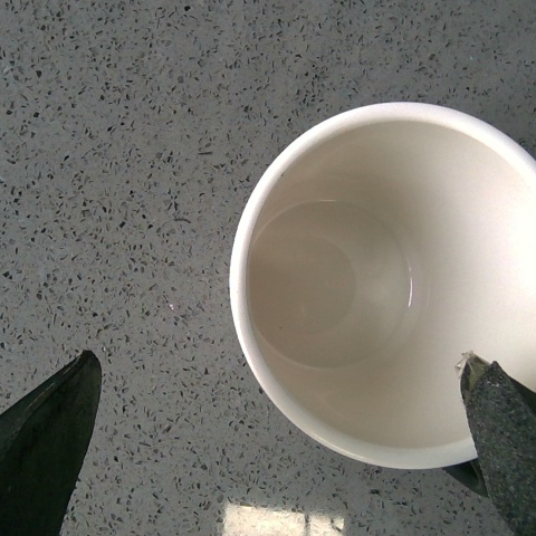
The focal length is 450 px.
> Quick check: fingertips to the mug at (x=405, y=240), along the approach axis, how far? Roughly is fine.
10 cm
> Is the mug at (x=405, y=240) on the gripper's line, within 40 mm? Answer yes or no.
no
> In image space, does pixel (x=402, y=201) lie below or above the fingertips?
above
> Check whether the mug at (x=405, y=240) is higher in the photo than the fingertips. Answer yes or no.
yes
